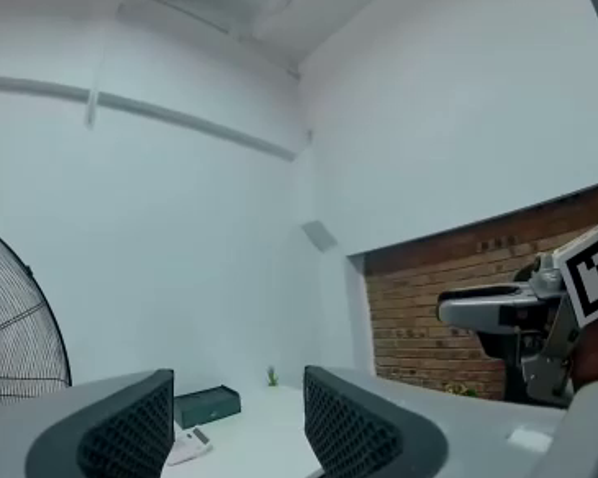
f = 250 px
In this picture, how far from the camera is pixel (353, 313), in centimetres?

It's about 159.2 cm away.

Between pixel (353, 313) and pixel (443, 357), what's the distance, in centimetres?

They're about 62.6 cm apart.

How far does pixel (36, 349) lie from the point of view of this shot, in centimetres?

I'd estimate 32.6 cm.

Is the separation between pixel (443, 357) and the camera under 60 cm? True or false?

False.

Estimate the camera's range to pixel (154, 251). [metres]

I'd estimate 0.942 m.

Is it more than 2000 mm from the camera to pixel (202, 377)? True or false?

False.

